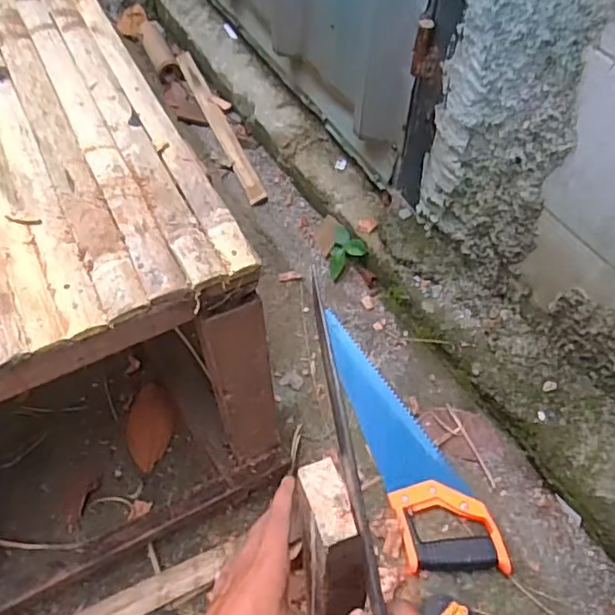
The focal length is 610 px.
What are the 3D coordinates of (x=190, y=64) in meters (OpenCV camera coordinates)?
(-0.256, -0.533, 1.328)

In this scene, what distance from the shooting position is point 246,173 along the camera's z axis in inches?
45.48

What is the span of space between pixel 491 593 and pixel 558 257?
417mm

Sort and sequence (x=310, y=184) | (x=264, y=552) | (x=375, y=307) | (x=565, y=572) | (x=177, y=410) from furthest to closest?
1. (x=310, y=184)
2. (x=375, y=307)
3. (x=177, y=410)
4. (x=565, y=572)
5. (x=264, y=552)

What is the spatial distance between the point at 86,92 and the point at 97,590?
57.2cm

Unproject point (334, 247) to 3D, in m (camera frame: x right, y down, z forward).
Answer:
(0.046, -0.101, 1.022)

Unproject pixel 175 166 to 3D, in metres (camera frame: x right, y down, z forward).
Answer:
(-0.114, -0.121, 0.522)

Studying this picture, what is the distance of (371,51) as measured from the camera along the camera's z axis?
34.37 inches

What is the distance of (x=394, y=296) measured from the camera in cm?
97.4

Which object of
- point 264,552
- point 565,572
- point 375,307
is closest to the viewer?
point 264,552

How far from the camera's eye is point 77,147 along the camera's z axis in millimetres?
534

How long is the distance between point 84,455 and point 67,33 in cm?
52.5

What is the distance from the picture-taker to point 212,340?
1.723ft

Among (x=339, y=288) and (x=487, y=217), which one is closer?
(x=487, y=217)

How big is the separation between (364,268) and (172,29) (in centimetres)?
80.0

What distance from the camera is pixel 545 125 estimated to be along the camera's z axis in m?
0.673

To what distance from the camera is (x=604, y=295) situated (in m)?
0.719

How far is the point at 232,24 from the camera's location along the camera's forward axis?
1273mm

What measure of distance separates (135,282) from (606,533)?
2.138ft

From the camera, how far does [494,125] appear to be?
72.8 cm

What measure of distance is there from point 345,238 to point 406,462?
15.08 inches

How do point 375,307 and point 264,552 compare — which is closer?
point 264,552

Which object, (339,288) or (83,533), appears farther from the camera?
(339,288)
